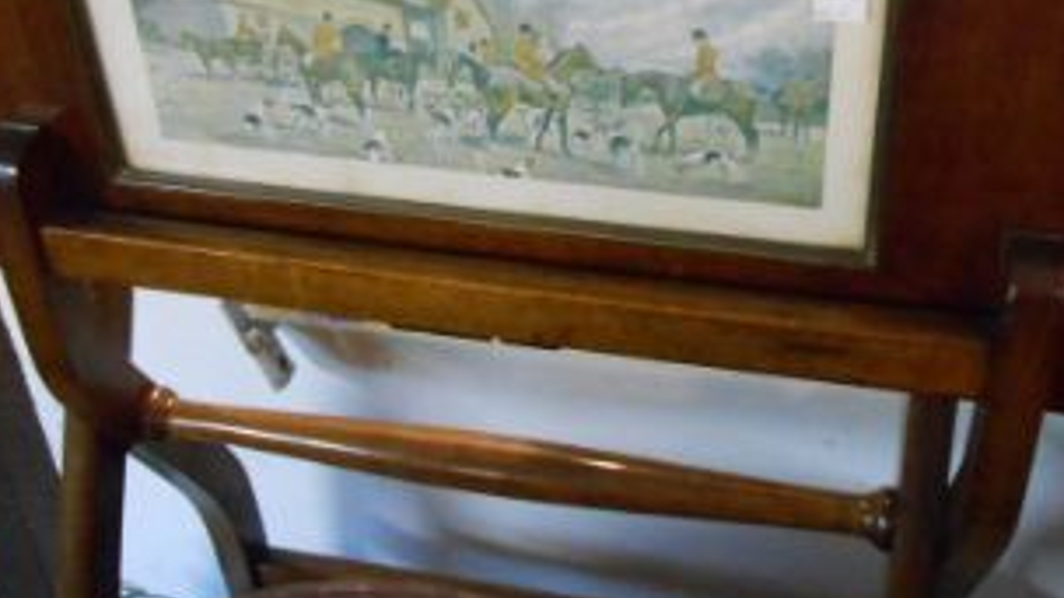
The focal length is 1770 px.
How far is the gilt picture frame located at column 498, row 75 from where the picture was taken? About 0.885 meters.
